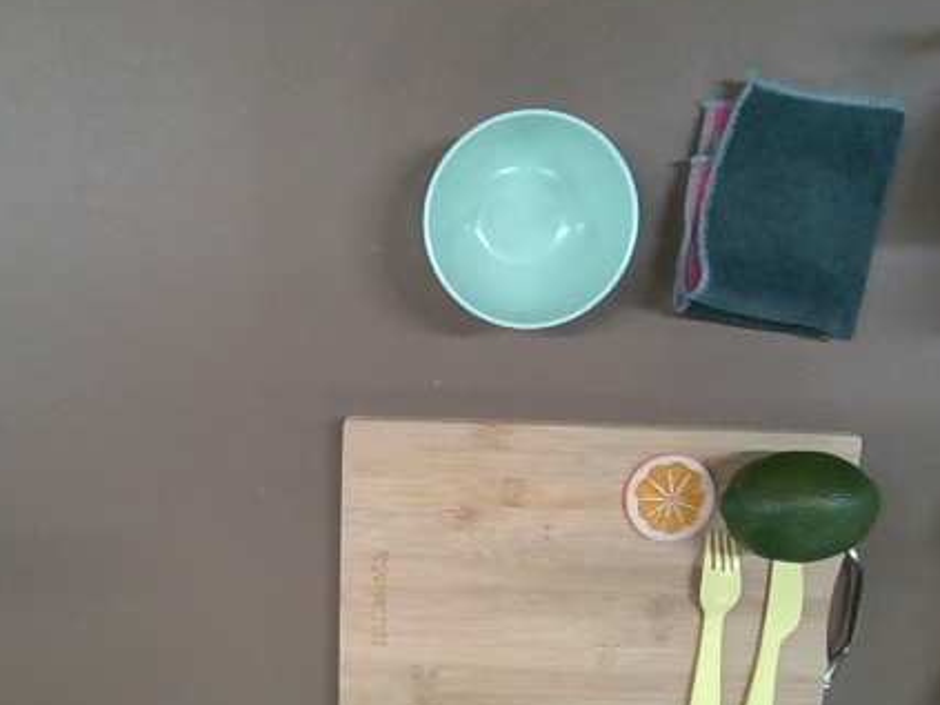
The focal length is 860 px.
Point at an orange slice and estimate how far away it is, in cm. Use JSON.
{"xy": [670, 494], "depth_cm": 54.7}
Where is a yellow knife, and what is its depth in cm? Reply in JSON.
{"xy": [770, 663], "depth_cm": 56.9}
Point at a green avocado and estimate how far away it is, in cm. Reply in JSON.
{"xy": [801, 503], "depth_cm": 49.0}
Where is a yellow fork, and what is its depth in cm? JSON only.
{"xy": [712, 637], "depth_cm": 56.7}
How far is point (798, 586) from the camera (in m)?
0.557
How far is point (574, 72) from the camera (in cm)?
51.3
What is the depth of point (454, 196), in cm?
50.3
